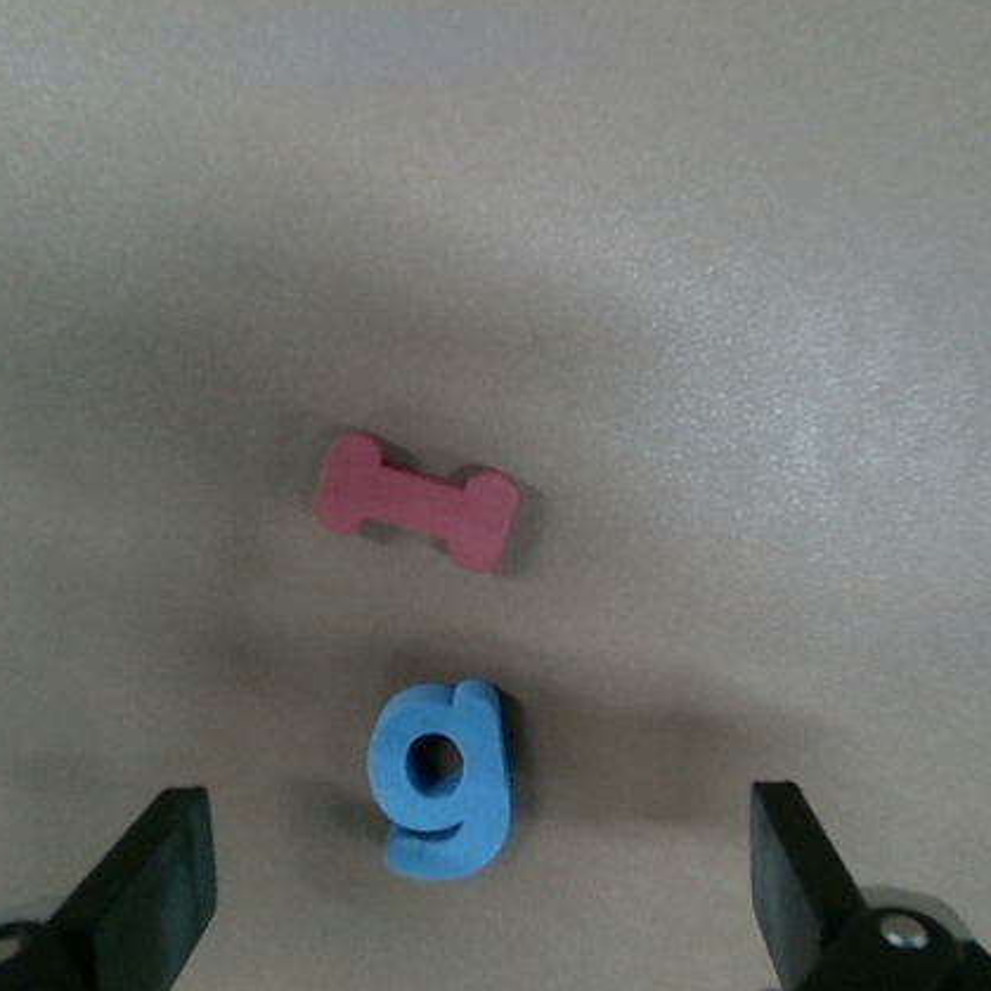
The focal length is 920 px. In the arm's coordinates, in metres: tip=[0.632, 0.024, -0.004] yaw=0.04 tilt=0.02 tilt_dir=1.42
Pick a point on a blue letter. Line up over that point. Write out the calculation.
Blue letter: at (452, 817)
Where the gripper would land: (484, 800)
Gap right in the picture ≈ -0.005 m
Gap up in the picture ≈ 0.000 m
Picture right, in the arm's axes = (cos(yaw), sin(yaw)) = (cos(0.04), sin(0.04)) = (0.999, 0.040)
Picture up, in the arm's axes = (-sin(yaw), cos(yaw)) = (-0.040, 0.999)
Move = gap right · picture right + gap up · picture up = -0.005 · (0.999, 0.040) + 0.000 · (-0.040, 0.999) = (-0.005, 0.000) m
Goal = tip + move = (0.632, 0.024) + (-0.005, 0.000) = (0.627, 0.024) m
Distance to move = √((-0.005)² + 0.000²) = 0.005 m
Lined up before the move (within 0.02 m)? 0.005 < 0.02, so yes
